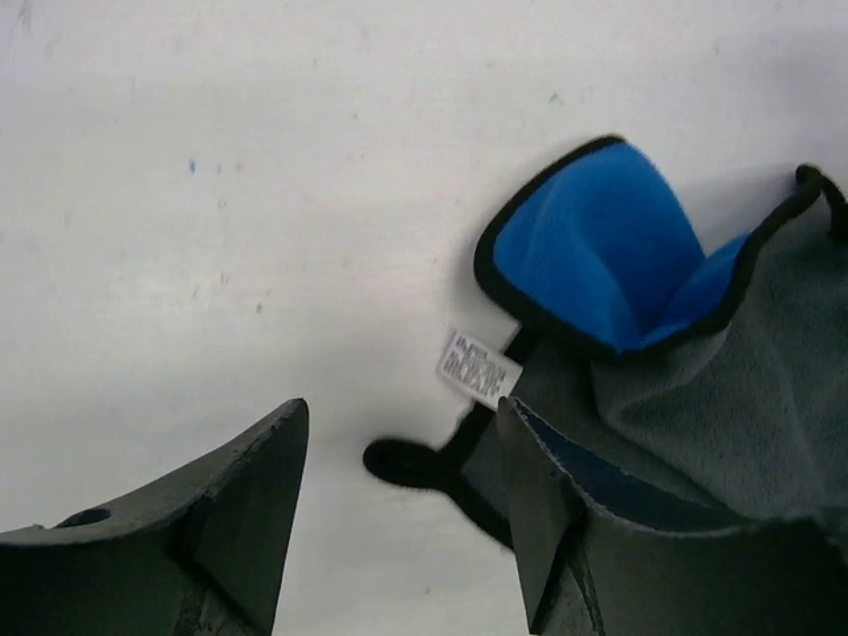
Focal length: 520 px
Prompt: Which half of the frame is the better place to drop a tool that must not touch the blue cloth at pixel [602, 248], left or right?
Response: Left

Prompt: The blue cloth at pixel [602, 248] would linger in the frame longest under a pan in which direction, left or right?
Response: Right

